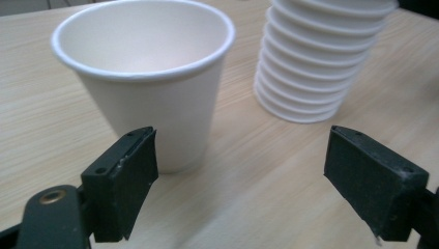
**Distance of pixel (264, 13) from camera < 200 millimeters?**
No.

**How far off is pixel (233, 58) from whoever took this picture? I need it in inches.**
Around 11.0 inches.

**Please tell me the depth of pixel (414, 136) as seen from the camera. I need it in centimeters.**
Around 20.3 centimeters.

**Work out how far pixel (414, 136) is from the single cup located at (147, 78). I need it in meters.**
Around 0.237 meters.

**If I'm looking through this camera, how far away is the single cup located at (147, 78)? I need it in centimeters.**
Around 9.3 centimeters.

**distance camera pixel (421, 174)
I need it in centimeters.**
Around 5.3 centimeters.

